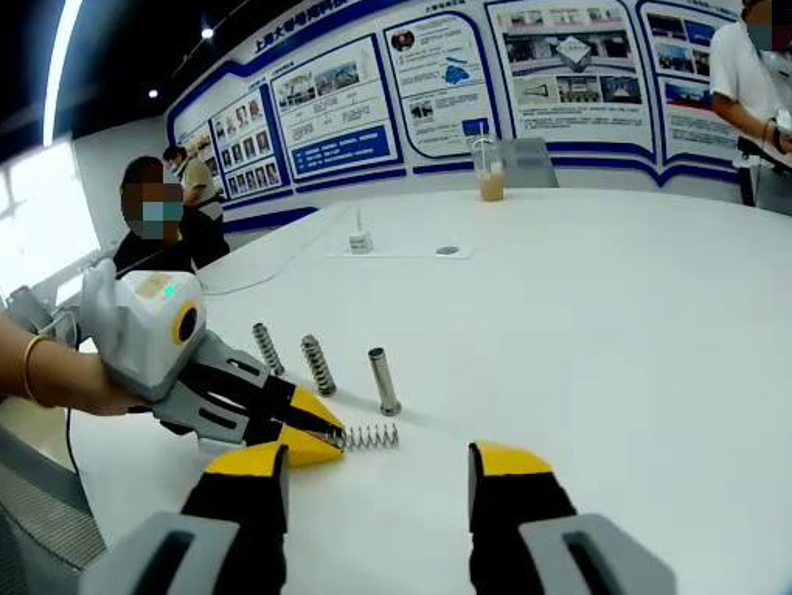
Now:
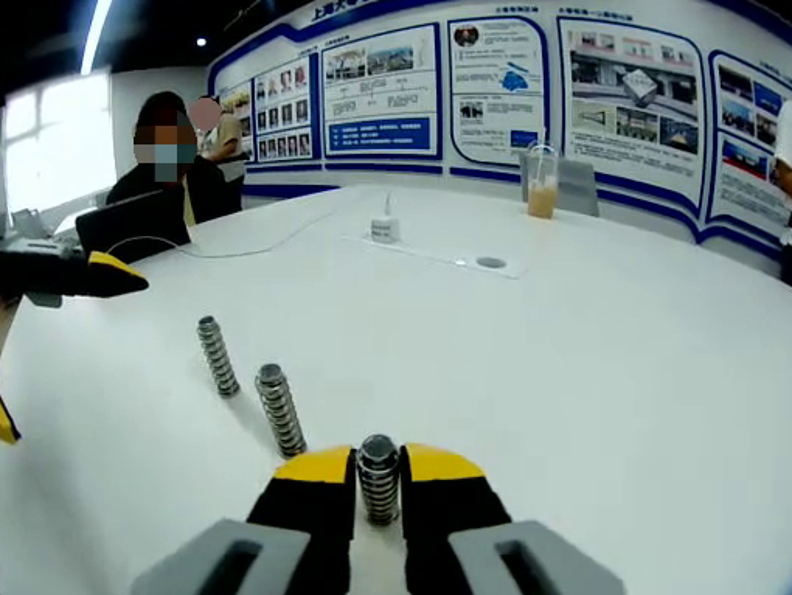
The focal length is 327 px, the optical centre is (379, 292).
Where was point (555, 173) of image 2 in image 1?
[498, 159]
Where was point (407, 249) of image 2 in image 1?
[384, 254]
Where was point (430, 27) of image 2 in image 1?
[368, 38]
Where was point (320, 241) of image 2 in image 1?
[312, 262]
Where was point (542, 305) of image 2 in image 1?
[487, 273]
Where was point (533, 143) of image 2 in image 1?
[483, 130]
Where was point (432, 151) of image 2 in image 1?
[393, 156]
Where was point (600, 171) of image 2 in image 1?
[551, 141]
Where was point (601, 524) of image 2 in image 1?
[530, 396]
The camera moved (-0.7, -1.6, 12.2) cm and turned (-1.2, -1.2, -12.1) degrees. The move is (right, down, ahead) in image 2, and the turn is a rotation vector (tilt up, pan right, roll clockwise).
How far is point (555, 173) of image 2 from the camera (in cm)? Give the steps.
In image 1: (498, 159)
Lens distortion: too large to triangulate
Depth by eye ~ 64.4 cm
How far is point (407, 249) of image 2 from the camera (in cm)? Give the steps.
In image 1: (384, 254)
Lens distortion: small
Corrected for the turn = (384, 254) rotated by (1.2, 1.2, 12.1) degrees = (399, 250)
Shift in x = 399 - 407 = -8 px, too small to triangulate
Depth by eye ~ 47.2 cm
